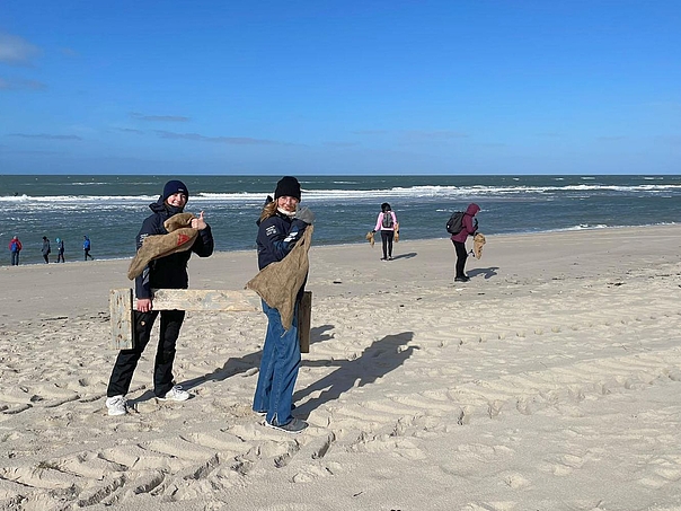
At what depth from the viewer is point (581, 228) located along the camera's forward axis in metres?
28.5

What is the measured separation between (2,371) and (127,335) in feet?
7.58

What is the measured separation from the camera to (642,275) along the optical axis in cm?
1242

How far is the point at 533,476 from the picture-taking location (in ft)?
10.9

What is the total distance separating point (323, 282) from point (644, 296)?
21.1 feet

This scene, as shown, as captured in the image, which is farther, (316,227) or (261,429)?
(316,227)

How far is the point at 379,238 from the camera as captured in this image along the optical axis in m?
24.9

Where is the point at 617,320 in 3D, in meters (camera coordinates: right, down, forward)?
(3.32, 0.78, 7.26)

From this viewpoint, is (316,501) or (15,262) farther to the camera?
(15,262)

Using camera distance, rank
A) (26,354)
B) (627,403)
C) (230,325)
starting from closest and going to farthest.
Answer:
(627,403) < (26,354) < (230,325)

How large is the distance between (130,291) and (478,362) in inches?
125

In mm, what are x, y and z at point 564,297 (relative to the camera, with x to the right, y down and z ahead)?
(3467, 646, 9390)

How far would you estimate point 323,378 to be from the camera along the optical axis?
5508mm

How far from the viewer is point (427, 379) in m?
5.26

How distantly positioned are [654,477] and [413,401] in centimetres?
182

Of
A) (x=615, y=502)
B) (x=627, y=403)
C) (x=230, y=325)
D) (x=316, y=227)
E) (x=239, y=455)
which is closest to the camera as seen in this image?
(x=615, y=502)

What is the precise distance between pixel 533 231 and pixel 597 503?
25785mm

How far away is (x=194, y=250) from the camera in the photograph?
4713mm

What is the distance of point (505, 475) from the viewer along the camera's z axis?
3351 mm

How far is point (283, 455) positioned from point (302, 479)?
37 centimetres

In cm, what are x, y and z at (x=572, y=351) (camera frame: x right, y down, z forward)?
(229, 95, 598)

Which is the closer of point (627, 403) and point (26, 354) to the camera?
point (627, 403)

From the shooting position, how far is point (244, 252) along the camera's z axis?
64.3 ft
